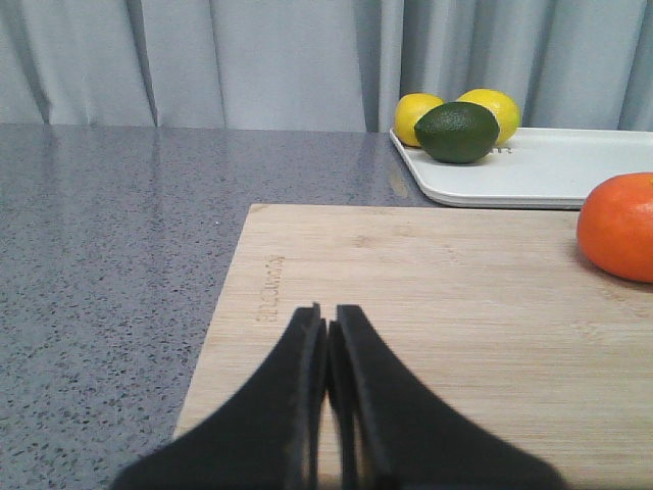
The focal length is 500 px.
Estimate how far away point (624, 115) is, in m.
0.70
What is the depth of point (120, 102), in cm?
65.7
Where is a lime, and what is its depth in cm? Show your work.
Pixel: (456, 132)
Edge pixels: (424, 149), (492, 115)
Size in pixels = sqrt((492 - 424)^2 + (149 - 115)^2) = 76 px
Actual size ≈ 7.7 cm
Distance from the camera = focal length * actual size / size in pixels = 500 * 7.7 / 76 = 50.7 cm
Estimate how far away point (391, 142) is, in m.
0.65
